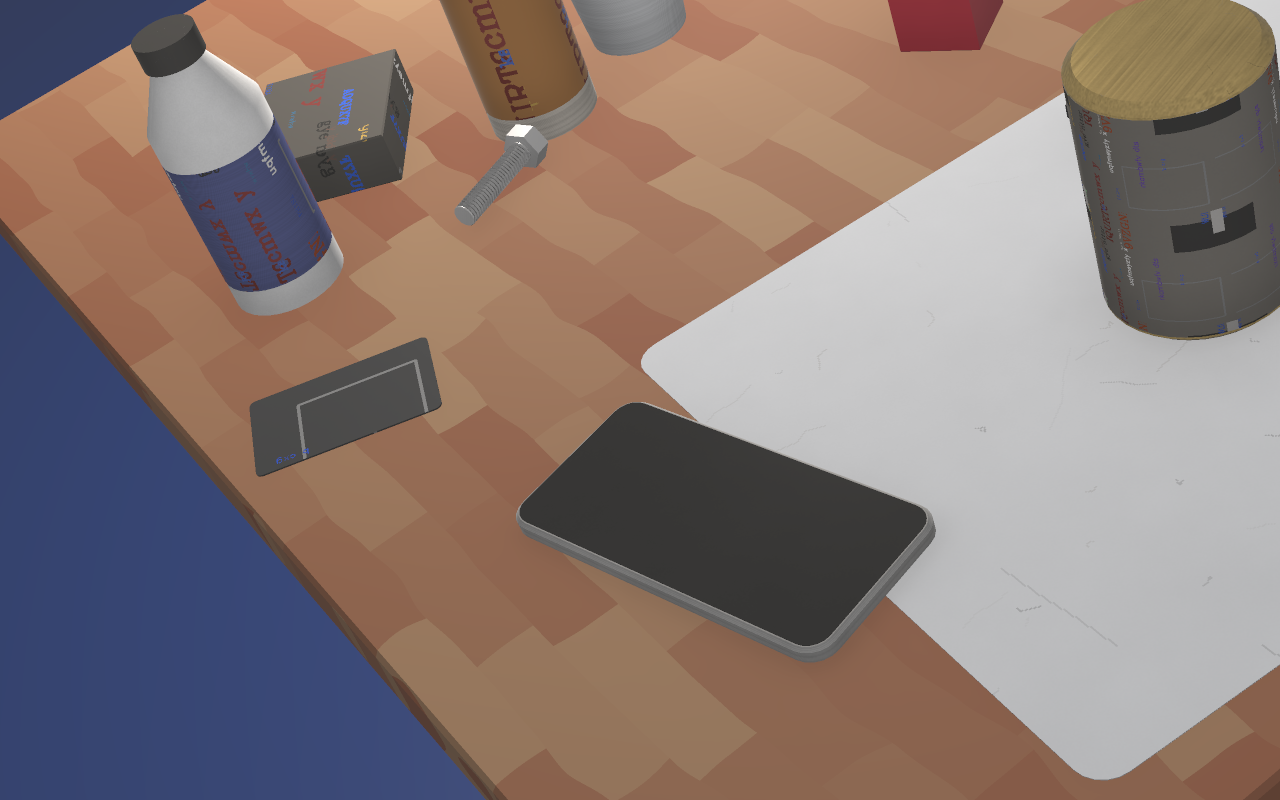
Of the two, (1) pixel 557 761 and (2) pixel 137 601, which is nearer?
(1) pixel 557 761

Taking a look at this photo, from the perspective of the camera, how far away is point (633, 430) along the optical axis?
802 millimetres

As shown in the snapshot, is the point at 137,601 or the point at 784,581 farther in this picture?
the point at 137,601

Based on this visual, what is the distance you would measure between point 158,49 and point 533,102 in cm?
19.2

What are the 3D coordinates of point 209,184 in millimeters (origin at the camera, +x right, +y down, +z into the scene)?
(-195, -97, 909)

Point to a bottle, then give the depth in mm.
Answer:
(234, 172), 907 mm

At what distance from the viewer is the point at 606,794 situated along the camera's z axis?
2.228 feet

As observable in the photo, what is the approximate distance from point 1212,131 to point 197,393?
0.47 metres

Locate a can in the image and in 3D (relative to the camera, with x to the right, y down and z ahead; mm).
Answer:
(1180, 163), at (188, -82, 700)

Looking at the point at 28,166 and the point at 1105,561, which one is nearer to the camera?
the point at 1105,561

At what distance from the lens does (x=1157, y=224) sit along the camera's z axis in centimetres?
72.0

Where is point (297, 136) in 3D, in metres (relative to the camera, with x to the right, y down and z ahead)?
(-0.174, -0.134, 1.022)

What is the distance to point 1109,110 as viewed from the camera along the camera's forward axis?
0.70 m

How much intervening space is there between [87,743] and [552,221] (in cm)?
101.8

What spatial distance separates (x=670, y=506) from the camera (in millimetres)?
763

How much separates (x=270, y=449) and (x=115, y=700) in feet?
3.31

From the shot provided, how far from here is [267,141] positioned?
91.4 centimetres

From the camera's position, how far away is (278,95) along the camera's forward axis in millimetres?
1061

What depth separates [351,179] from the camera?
3.326 ft
